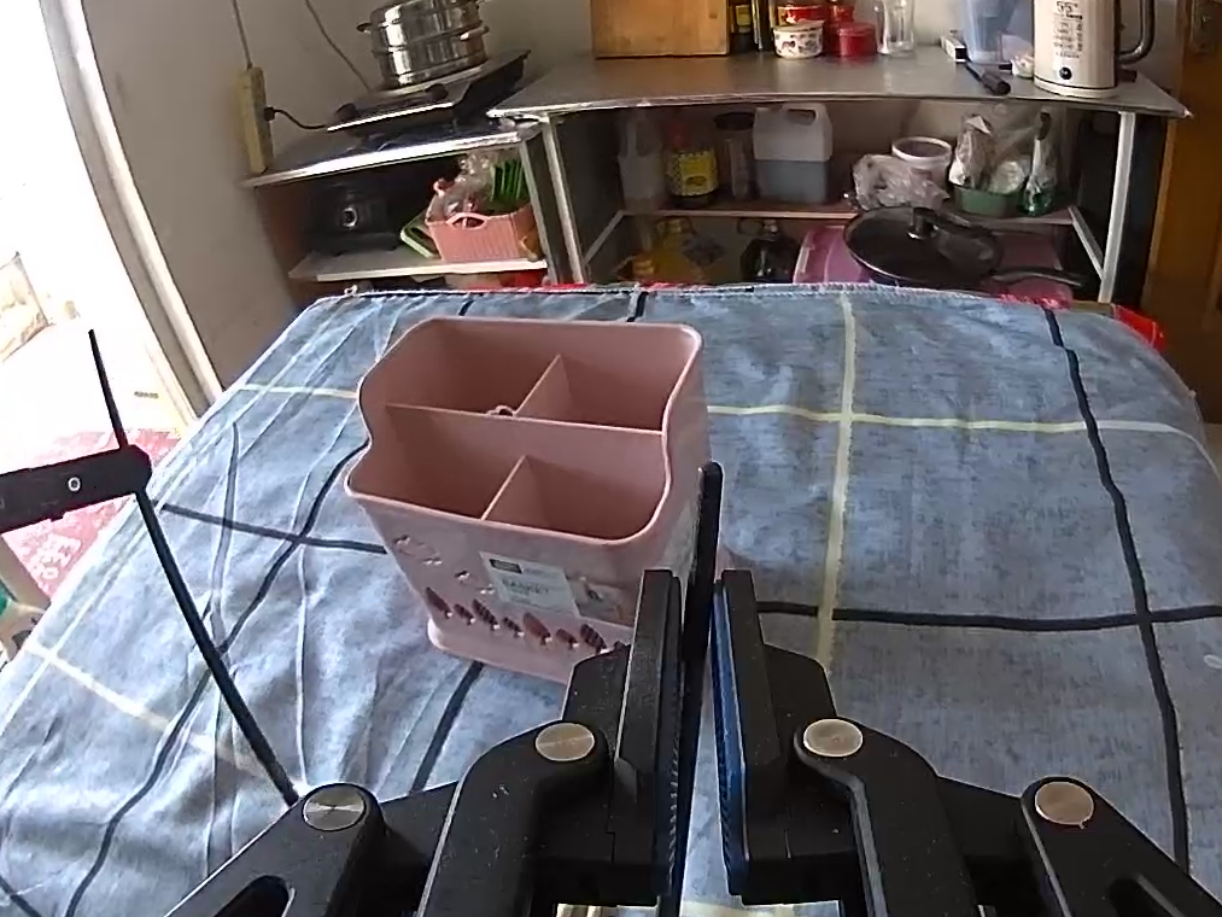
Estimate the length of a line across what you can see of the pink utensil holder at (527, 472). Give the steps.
Real span ≈ 17.0 cm
Opposite edges: (520, 671), (533, 320)
Apparent span = √((533 - 520)² + (671 - 320)²) = 351 px
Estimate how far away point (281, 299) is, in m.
1.568
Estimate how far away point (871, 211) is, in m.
1.409
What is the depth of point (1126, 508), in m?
0.364
